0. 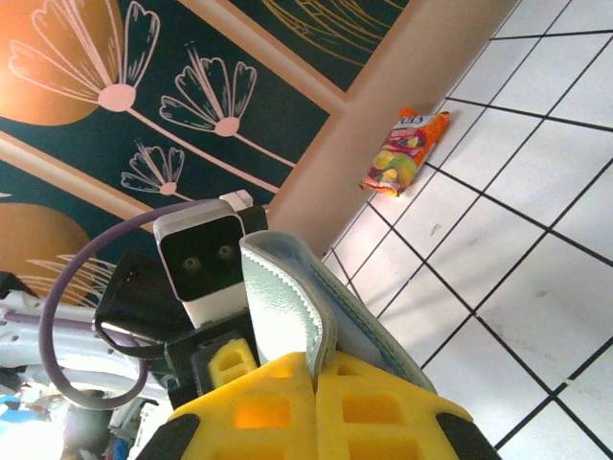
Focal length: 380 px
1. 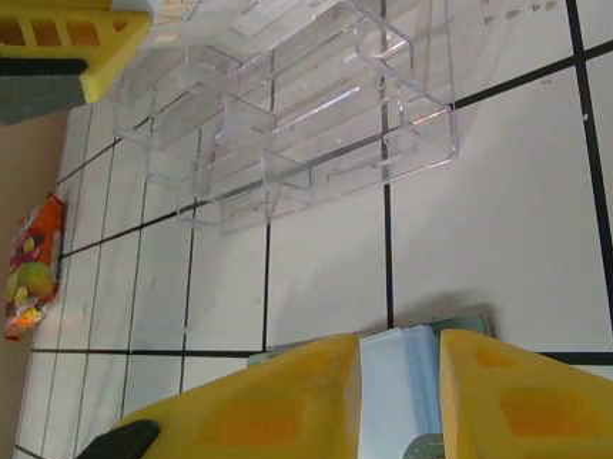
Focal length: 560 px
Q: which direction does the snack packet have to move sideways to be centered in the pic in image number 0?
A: left
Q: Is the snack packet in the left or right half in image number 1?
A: left
